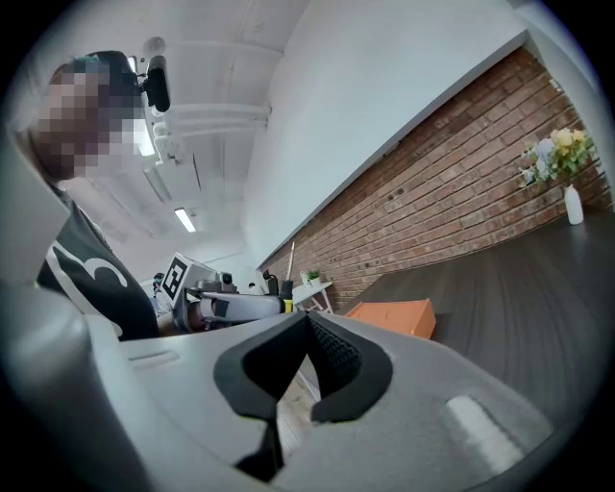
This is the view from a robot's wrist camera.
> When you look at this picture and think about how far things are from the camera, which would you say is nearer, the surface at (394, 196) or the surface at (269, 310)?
The surface at (269, 310).
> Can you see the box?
Yes.
